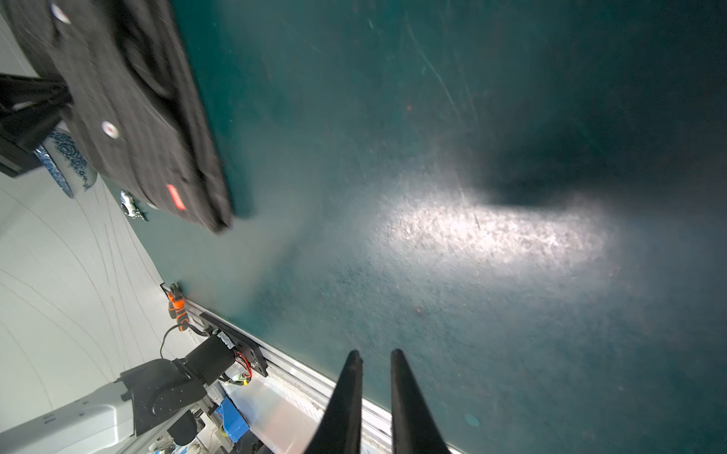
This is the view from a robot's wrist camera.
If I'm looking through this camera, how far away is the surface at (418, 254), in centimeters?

About 15.5 cm.

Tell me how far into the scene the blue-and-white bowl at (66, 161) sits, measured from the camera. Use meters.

About 0.409 m.

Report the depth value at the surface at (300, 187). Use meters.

About 0.189 m.

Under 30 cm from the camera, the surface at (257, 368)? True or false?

False.

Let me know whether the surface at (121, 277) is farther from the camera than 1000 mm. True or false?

False.

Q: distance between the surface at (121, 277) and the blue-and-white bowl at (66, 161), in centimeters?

About 28.9 cm.

